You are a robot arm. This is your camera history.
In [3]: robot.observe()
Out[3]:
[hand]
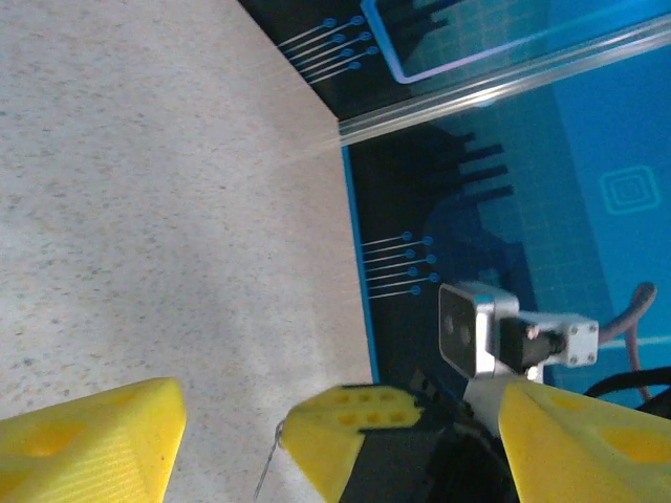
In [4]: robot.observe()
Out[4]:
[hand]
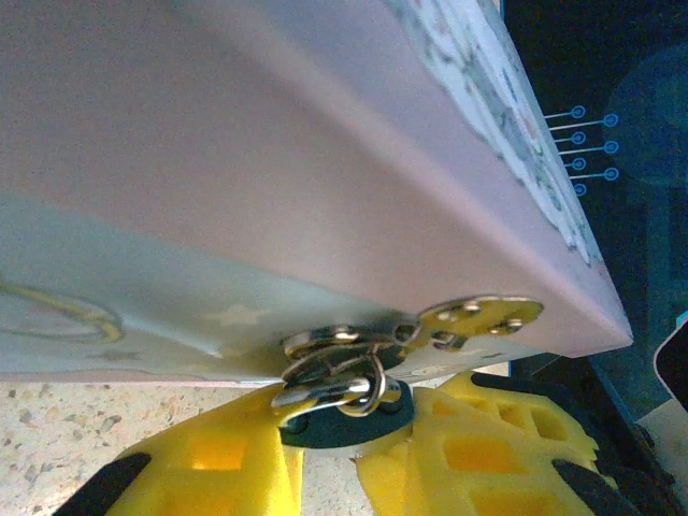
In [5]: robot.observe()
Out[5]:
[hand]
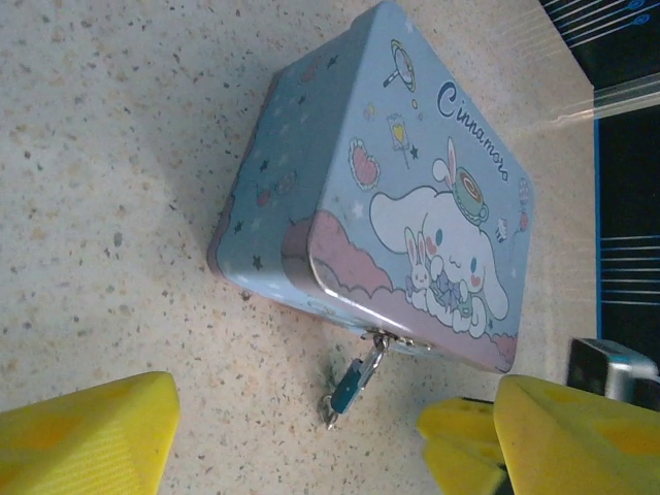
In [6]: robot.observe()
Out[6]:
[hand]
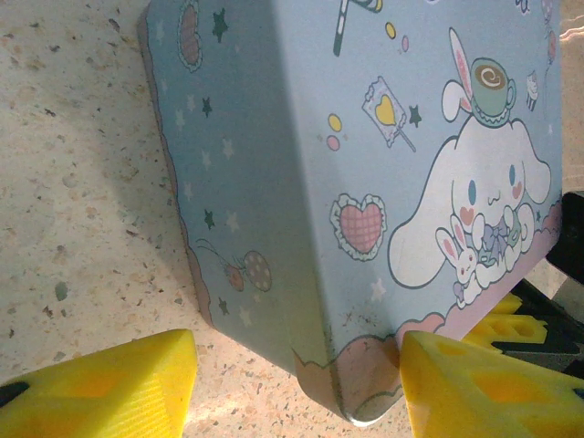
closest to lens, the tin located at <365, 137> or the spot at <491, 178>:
the tin located at <365, 137>
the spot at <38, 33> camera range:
0.10 meters
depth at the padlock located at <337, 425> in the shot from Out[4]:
0.08 meters
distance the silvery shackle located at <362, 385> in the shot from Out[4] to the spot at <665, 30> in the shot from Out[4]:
0.70 meters
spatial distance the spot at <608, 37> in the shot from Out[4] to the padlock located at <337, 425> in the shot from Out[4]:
0.70 meters
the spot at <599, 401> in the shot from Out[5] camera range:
0.07 meters
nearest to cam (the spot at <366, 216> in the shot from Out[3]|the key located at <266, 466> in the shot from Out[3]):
the key located at <266, 466> in the shot from Out[3]
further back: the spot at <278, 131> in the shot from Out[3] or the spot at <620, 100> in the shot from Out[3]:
the spot at <620, 100> in the shot from Out[3]
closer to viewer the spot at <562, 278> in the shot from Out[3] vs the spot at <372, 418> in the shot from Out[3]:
the spot at <372, 418> in the shot from Out[3]
